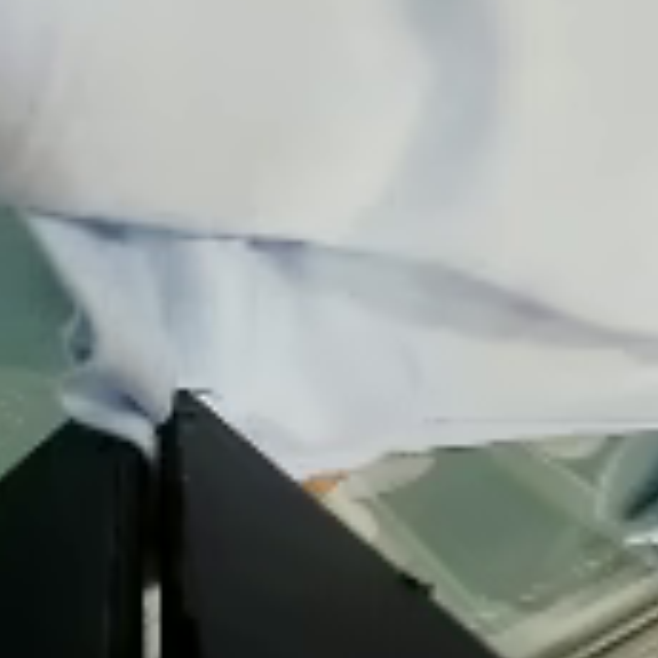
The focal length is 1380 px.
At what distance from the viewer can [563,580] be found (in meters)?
0.516

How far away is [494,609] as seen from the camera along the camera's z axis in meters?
0.484

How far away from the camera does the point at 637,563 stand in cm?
56.6

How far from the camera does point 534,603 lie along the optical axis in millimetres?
512
